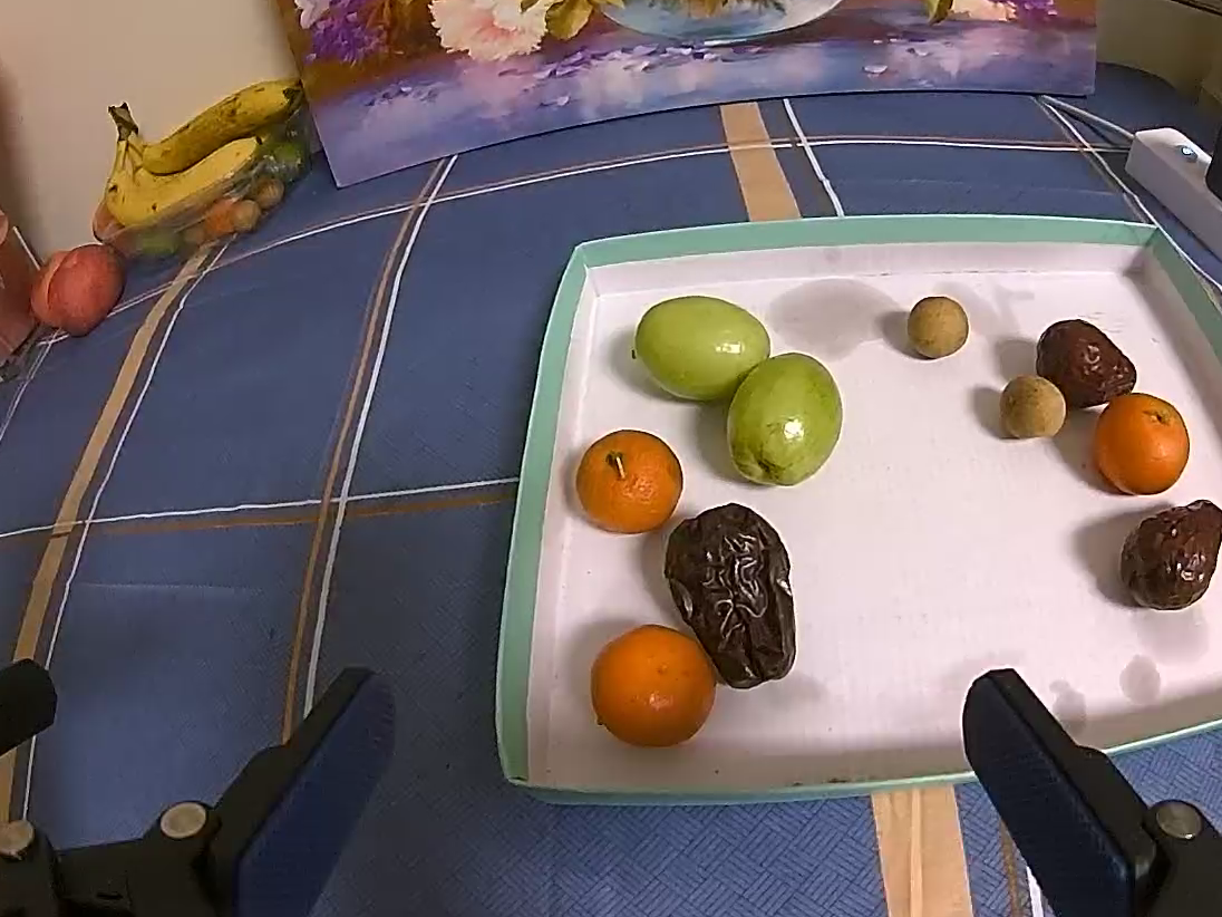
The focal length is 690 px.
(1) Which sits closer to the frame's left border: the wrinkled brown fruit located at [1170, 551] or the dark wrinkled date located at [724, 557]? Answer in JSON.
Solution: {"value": "the dark wrinkled date"}
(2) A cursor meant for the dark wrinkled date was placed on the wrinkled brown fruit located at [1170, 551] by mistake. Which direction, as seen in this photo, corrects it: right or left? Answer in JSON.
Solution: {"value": "left"}
